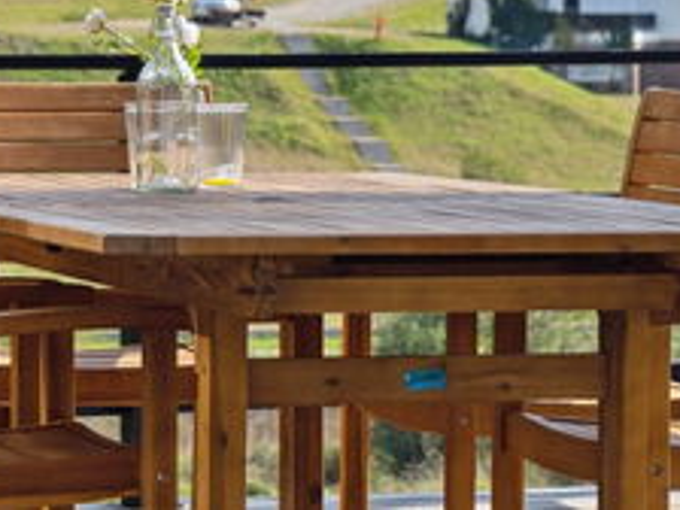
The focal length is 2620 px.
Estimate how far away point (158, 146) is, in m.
3.61
